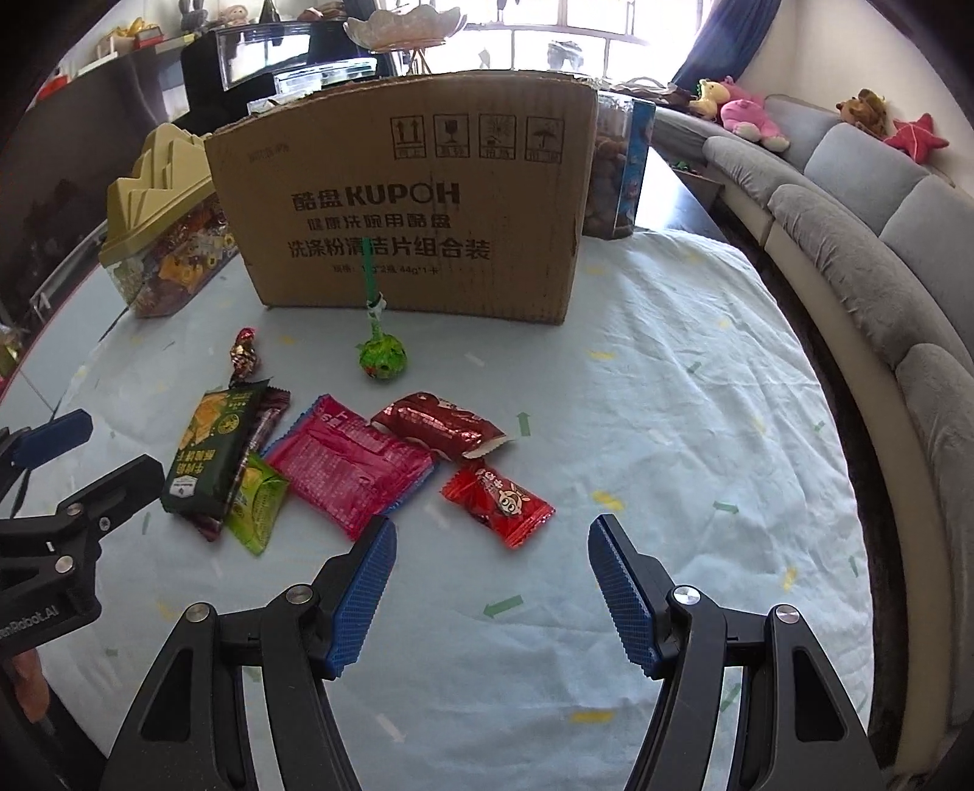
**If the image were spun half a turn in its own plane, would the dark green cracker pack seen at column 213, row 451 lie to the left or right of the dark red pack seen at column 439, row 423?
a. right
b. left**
a

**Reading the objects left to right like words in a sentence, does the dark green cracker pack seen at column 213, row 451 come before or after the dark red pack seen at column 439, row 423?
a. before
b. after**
a

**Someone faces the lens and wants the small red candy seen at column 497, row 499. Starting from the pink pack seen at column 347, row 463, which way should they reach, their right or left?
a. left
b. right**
a

